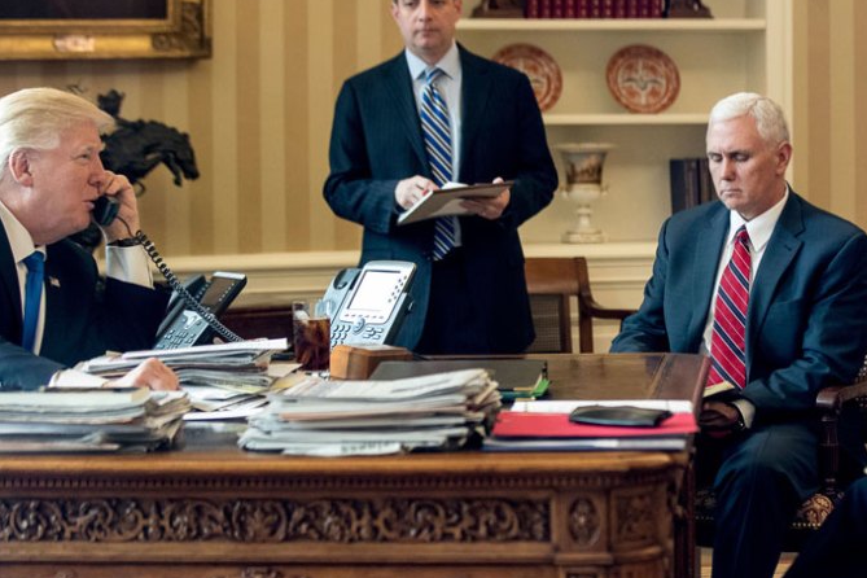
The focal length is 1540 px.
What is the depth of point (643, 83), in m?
5.844
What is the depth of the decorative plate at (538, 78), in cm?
577.3
